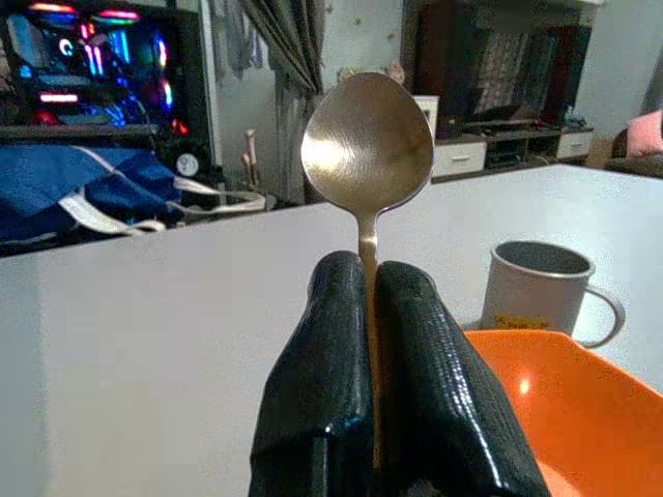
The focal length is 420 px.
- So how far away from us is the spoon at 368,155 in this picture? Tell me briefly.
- 13.4 cm from the camera.
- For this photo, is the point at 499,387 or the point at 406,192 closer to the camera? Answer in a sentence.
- Pretty sure it's the point at 499,387.
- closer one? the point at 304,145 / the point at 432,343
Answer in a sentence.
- The point at 432,343 is nearer.
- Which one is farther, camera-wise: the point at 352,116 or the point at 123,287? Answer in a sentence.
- The point at 123,287 is more distant.
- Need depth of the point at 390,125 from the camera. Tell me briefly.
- Looks like 13.6 cm.
